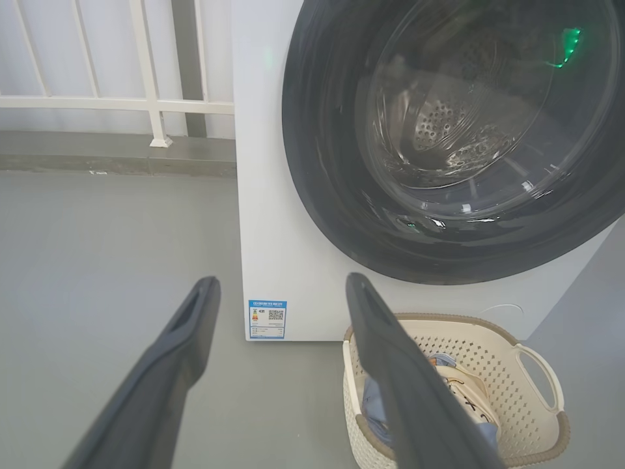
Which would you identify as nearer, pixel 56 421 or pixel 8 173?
pixel 56 421

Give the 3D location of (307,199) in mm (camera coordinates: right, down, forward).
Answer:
(-7, -42, 392)

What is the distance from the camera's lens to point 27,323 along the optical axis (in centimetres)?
57.5

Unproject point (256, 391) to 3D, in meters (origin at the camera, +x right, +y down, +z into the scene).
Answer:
(-0.093, 0.261, 0.537)

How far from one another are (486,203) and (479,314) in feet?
0.769

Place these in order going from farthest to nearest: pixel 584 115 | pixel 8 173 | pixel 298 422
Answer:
pixel 8 173 → pixel 298 422 → pixel 584 115

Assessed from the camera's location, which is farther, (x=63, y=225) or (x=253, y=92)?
(x=63, y=225)

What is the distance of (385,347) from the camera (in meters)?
0.082

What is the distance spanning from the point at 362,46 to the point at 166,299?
0.591 metres

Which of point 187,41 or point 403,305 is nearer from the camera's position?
point 403,305

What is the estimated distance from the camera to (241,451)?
0.464m

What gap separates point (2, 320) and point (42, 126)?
2.788ft

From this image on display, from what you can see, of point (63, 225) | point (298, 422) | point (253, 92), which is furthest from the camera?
point (63, 225)

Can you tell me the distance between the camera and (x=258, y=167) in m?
0.392

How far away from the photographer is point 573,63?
1.268 ft

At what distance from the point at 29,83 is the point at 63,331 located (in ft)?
2.908

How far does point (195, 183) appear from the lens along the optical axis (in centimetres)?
108.9

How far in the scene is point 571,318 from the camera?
0.770 m

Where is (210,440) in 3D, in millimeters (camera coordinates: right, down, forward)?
(-150, 302, 468)

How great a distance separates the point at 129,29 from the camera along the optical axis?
90.6 cm

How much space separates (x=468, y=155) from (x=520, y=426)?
394mm

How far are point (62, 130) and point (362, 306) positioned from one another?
1.435 meters

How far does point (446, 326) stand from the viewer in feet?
1.826
